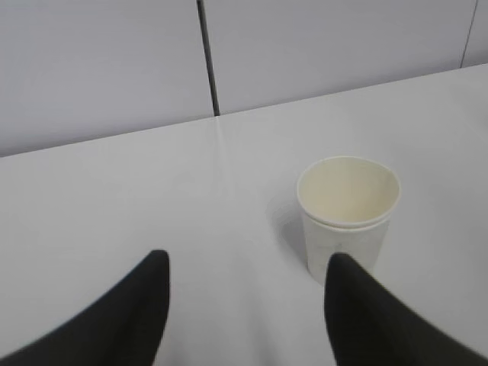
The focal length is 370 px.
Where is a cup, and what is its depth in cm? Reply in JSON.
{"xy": [348, 194], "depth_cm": 29.9}
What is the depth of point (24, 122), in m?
0.490
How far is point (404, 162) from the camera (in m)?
0.405
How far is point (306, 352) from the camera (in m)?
0.254
